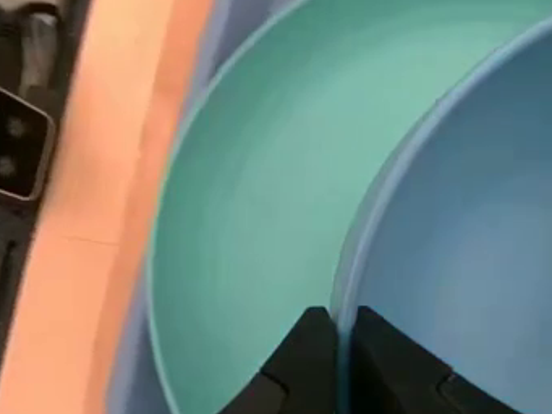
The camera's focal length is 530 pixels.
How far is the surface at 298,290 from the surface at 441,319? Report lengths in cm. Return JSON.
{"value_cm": 8.9}

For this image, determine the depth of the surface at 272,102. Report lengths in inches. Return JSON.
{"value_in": 8.4}

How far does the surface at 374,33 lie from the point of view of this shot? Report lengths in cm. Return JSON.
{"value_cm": 21.5}

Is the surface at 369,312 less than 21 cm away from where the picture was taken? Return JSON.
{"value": true}

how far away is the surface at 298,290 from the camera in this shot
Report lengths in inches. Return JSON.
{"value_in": 8.4}

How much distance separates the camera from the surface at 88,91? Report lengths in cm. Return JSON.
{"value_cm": 26.4}

